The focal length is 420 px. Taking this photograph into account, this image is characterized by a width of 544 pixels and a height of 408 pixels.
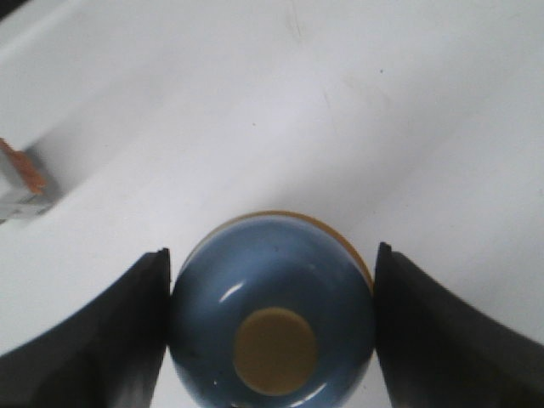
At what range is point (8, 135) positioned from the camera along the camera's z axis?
0.24 m

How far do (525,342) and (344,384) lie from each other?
0.04 m

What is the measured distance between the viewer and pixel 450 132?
0.23 m

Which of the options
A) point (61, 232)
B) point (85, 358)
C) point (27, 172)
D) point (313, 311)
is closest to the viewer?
point (85, 358)

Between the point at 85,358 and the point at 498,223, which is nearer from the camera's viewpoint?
the point at 85,358

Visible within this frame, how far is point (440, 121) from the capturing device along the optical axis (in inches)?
9.27

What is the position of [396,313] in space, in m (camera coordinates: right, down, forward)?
(0.029, 0.030, 0.099)

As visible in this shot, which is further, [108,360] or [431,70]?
[431,70]

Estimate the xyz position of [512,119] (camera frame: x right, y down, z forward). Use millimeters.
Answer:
(134, -37, 235)

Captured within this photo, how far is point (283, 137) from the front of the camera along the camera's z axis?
0.776 ft

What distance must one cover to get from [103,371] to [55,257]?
0.577ft

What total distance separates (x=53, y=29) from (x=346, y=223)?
208 millimetres

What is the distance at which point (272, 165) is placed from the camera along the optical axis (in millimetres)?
234

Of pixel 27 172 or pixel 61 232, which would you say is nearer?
pixel 27 172

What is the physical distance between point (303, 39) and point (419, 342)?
19.9 cm

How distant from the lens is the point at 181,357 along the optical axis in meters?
0.10

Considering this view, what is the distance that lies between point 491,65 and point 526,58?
0.068 feet

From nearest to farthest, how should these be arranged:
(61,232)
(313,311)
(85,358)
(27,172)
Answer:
(85,358) → (313,311) → (27,172) → (61,232)

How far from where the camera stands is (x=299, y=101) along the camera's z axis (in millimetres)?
240

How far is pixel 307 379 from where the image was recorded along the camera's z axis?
0.307ft

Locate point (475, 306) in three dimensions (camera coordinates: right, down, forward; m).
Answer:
(0.105, 0.063, 0.217)

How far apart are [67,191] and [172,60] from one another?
0.315ft

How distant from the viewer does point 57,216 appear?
0.23 metres
